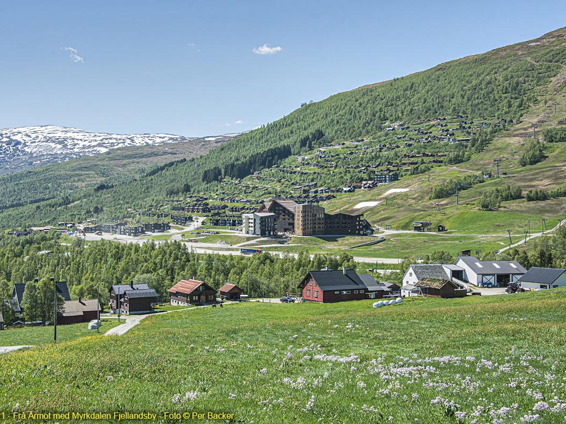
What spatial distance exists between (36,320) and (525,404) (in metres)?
82.9

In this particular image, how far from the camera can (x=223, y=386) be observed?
54.5 feet

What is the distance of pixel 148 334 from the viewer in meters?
35.7

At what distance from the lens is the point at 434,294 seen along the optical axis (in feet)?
239

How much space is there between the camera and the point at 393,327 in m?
32.7

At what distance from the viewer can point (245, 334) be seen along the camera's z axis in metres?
31.9

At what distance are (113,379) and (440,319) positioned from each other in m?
26.2

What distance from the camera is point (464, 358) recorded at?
2048 cm

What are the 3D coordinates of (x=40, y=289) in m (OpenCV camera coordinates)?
(-42.15, 13.54, 77.82)

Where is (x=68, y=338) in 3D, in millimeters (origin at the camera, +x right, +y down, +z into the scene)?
(-20704, 12306, 43382)

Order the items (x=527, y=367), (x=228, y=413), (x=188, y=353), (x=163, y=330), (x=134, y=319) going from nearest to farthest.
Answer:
1. (x=228, y=413)
2. (x=527, y=367)
3. (x=188, y=353)
4. (x=163, y=330)
5. (x=134, y=319)

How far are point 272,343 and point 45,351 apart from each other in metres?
13.9

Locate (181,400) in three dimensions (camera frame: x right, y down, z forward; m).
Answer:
(-3.23, 6.03, 14.36)

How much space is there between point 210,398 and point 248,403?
1286 millimetres

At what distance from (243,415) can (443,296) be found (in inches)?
2533

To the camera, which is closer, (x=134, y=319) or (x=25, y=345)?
(x=25, y=345)

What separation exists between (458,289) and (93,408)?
237 feet

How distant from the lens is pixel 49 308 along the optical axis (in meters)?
77.2

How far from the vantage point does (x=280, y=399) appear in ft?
47.4

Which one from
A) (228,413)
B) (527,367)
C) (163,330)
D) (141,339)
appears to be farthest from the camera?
(163,330)

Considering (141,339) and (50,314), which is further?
(50,314)

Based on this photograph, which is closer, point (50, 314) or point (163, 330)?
point (163, 330)

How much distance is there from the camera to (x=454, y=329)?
29763mm
